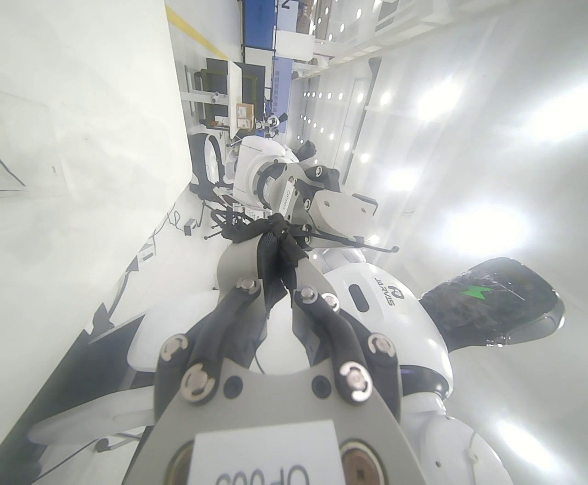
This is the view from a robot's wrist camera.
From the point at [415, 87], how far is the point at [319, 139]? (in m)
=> 3.02
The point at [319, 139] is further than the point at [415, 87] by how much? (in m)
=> 2.51
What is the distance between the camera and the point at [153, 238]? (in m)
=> 1.75
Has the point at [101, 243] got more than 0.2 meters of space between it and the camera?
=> yes
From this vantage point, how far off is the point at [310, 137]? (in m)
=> 6.92
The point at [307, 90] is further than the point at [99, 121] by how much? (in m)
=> 6.13
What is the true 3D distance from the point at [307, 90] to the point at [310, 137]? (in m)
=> 1.33
